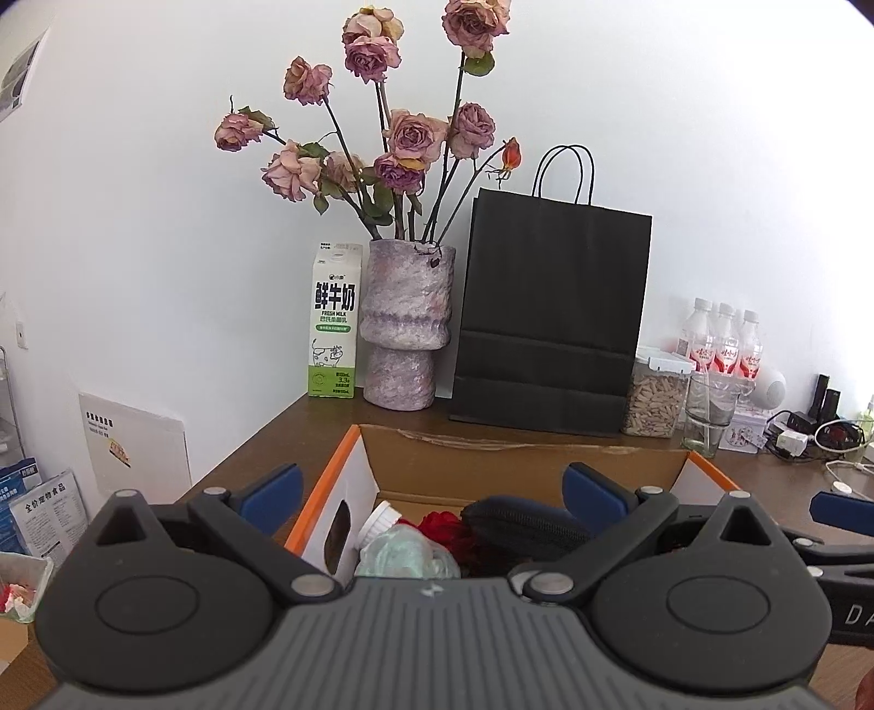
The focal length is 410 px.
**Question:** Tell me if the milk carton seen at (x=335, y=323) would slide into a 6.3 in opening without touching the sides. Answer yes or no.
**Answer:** Yes

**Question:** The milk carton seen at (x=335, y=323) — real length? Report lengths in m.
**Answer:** 0.24 m

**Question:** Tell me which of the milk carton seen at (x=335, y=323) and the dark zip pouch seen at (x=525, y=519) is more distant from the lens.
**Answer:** The milk carton

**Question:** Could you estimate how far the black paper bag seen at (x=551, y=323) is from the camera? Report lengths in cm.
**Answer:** 54 cm

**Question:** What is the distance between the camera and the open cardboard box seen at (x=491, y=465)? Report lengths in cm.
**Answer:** 35 cm

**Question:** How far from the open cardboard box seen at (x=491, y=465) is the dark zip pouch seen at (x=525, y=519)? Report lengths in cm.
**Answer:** 16 cm

